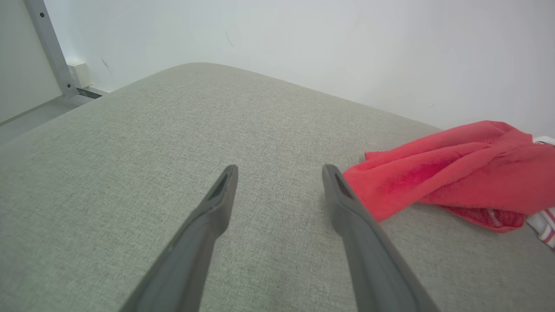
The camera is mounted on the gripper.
<question>Range to the point at [196, 146]?</question>
<answer>From the viewpoint of this photo, the point at [196, 146] is 9 inches away.</answer>
<question>What is the distance between the point at [462, 118] and the point at [446, 255], measured point to point?</question>
<answer>The distance of the point at [462, 118] from the point at [446, 255] is about 21 inches.</answer>
<question>Tell me the distance between the point at [412, 27] and the point at [425, 232].</question>
<answer>From the point at [412, 27] to the point at [425, 232] it is 20 inches.</answer>
<question>Relative to the camera, is the point at [425, 232] nearer than the point at [462, 118]?</question>
<answer>yes</answer>
<question>How far back from the lens is the point at [412, 27]?</question>
<answer>The distance between the camera and the point at [412, 27] comes out to 18 inches.</answer>
